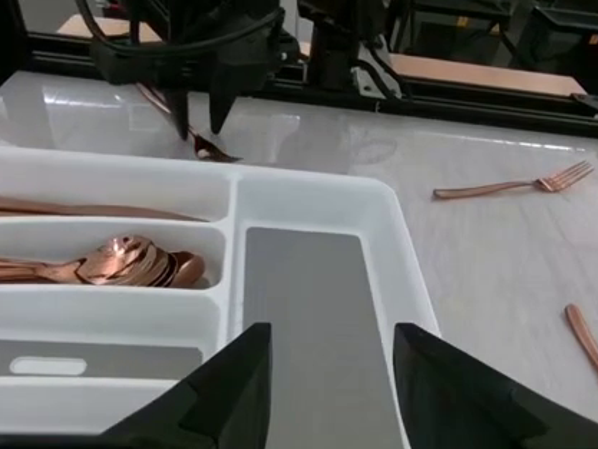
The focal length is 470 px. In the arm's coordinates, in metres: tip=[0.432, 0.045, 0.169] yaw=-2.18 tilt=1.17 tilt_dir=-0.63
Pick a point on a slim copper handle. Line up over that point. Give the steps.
Slim copper handle: at (574, 314)
Where the gripper would land: below the picture
Gap right in the picture ≈ 0.216 m
Gap up in the picture ≈ 0.160 m
Picture right, in the arm's axes = (cos(yaw), sin(yaw)) = (cos(-2.18), sin(-2.18)) = (-0.572, -0.820)
Picture up, in the arm's axes = (-sin(yaw), cos(yaw)) = (0.820, -0.572)
Move = gap right × picture right + gap up × picture up = 0.216 × (-0.572, -0.820) + 0.160 × (0.820, -0.572) = (0.008, -0.269) m
Goal = tip + move = (0.432, 0.045) + (0.008, -0.269) = (0.440, -0.224) m
Distance to move = √(0.008² + (-0.269)²) = 0.269 m
Lined up already (within 0.02 m)? 0.269 ≥ 0.02, so no
